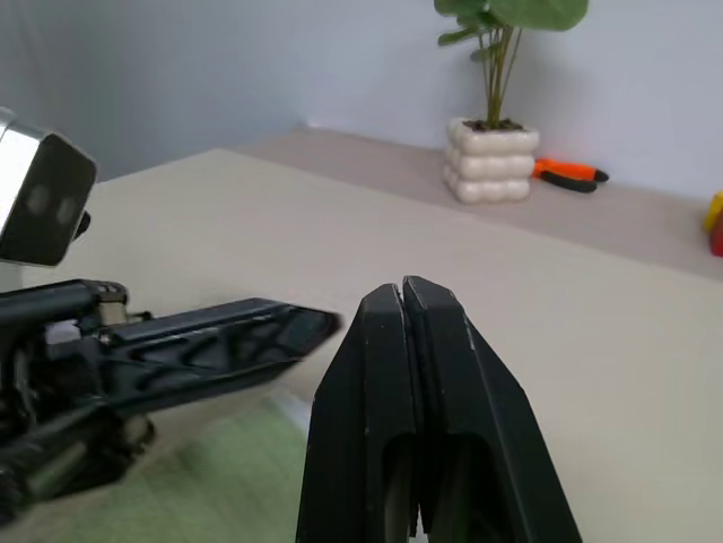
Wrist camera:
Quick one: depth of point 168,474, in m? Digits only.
0.210
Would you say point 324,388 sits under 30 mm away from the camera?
No
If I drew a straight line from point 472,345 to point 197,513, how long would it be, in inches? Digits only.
7.1
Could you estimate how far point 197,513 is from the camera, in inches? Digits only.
7.6
